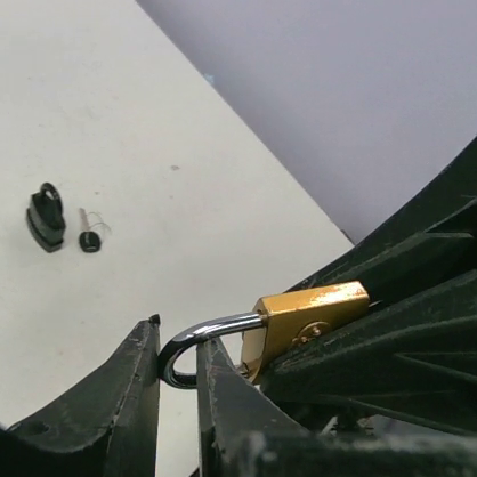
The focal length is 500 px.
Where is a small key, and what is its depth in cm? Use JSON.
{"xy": [88, 237], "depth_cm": 60.2}
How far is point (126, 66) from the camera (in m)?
0.760
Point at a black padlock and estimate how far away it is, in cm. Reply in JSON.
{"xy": [46, 218], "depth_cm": 54.7}
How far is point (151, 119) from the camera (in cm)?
73.5
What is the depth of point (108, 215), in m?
0.635
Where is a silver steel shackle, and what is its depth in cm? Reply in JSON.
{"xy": [201, 333], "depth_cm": 13.2}
